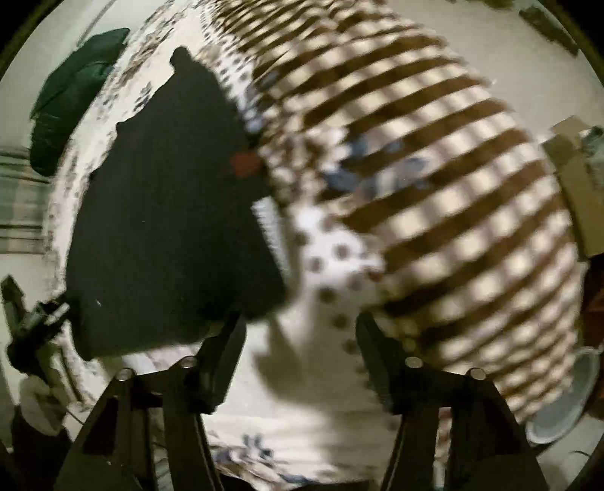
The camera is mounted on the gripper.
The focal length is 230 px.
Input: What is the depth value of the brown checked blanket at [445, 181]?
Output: Around 12.7 centimeters
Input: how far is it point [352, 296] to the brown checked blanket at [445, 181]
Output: Around 9.9 centimeters
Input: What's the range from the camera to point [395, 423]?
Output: Around 14.4 centimeters
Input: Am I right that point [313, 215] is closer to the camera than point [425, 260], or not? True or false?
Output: False
